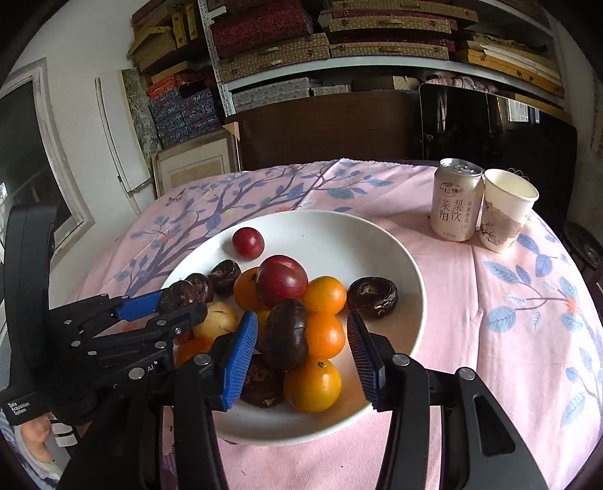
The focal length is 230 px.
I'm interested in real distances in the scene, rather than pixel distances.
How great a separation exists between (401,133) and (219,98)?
0.944m

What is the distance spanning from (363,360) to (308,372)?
5.1 centimetres

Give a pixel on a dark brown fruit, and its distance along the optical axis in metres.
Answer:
(284, 334), 0.118 metres

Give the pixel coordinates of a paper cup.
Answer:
[505, 208]

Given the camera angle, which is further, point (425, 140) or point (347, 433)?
point (425, 140)

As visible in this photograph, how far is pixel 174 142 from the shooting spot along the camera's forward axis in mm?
1187

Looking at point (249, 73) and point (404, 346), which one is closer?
point (404, 346)

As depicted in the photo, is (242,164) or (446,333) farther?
(242,164)

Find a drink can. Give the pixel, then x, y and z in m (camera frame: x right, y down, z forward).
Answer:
(457,199), at (0.167, -0.063, 0.206)

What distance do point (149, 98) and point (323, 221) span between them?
1612mm

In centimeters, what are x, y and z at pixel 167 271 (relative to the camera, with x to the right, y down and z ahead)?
(-19.5, 2.0, 29.4)

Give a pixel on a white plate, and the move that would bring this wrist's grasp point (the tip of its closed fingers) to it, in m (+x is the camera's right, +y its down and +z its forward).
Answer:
(339,234), offset (0.040, -0.062, 0.132)

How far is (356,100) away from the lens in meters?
0.806

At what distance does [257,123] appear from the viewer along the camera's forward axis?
973 mm

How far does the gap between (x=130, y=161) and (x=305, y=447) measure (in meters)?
1.560

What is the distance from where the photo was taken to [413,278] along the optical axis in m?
0.177

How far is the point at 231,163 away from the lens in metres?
1.054

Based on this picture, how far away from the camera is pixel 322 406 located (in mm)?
118

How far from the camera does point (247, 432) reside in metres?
0.110

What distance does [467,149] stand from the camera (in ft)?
2.336

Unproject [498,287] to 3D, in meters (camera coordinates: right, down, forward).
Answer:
(0.199, 0.031, 0.173)
